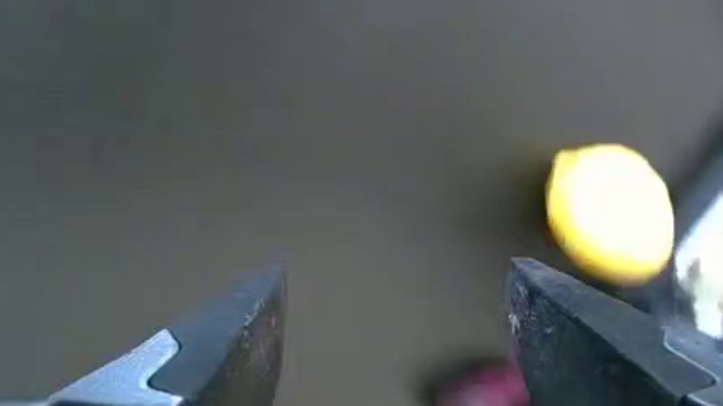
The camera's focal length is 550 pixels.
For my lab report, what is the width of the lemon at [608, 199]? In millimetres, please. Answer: 55mm.
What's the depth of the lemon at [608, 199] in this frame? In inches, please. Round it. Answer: 10in.
